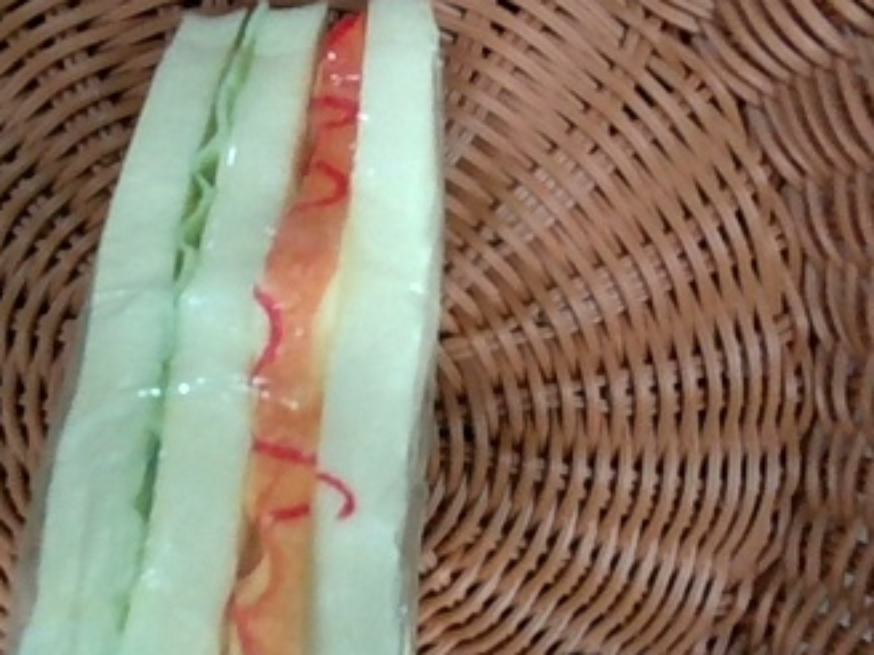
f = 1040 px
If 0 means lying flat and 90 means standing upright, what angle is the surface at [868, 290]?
48 deg
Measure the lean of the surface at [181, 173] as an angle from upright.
40 deg
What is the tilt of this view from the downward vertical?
17 deg
